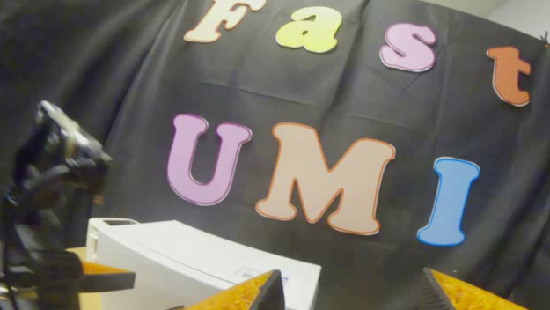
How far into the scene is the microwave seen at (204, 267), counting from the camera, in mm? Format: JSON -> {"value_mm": 485}
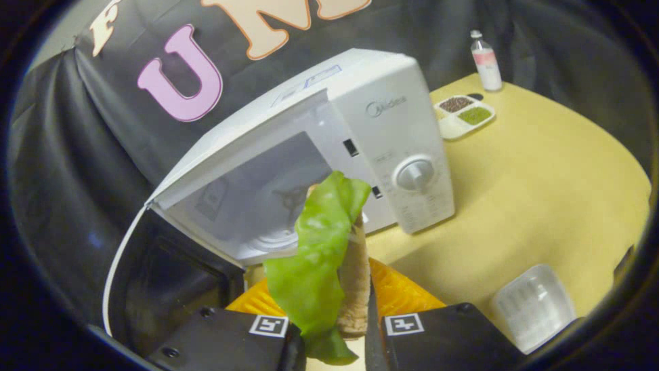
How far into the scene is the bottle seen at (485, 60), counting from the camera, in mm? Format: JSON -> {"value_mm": 341}
